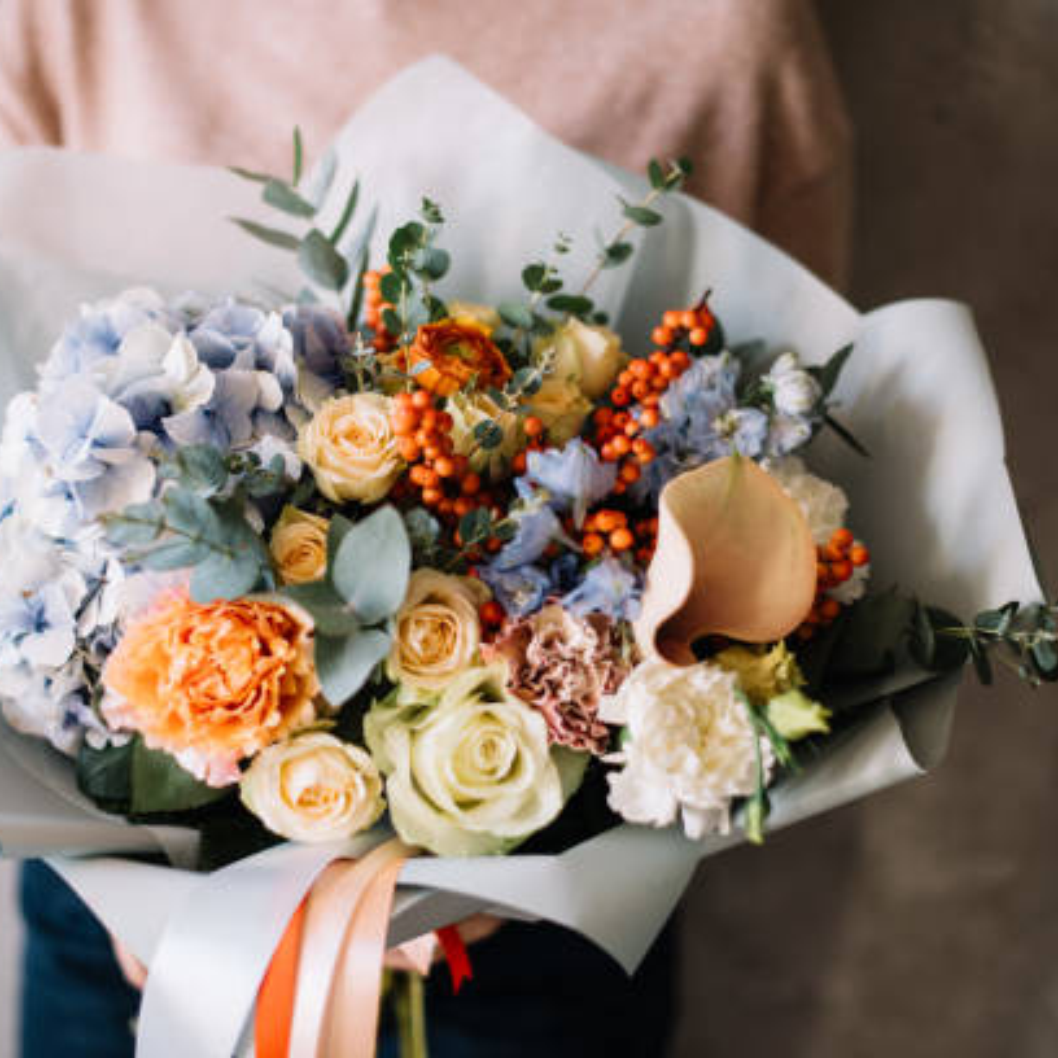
camera to point 37,634 distance pls
[inches]

20.7

camera to the pink carnation at 564,670 distance pls
[inches]

19.6

camera to the orange carnation at 213,680 distance pls
[inches]

19.3

camera to the beige calla lily at 724,561 distance pls
[inches]

19.2

camera to the white rose at 468,766 distance pls
[inches]

19.6

camera to point 224,579 distance pls
[inches]

19.2

